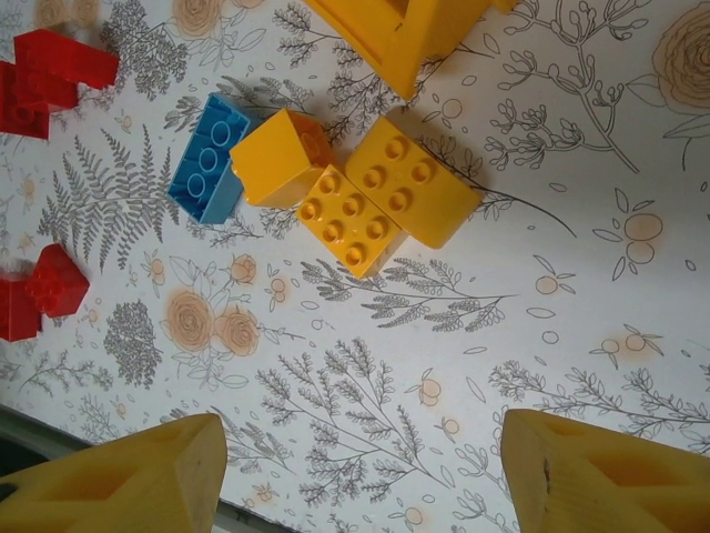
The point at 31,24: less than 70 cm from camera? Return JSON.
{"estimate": true}
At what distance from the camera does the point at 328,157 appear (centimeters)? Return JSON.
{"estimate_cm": 21.7}
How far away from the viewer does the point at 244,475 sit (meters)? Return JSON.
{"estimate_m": 0.269}
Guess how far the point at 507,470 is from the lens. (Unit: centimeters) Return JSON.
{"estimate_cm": 9.1}
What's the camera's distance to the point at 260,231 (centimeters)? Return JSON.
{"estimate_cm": 24.9}
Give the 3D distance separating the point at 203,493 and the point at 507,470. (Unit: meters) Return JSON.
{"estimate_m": 0.062}
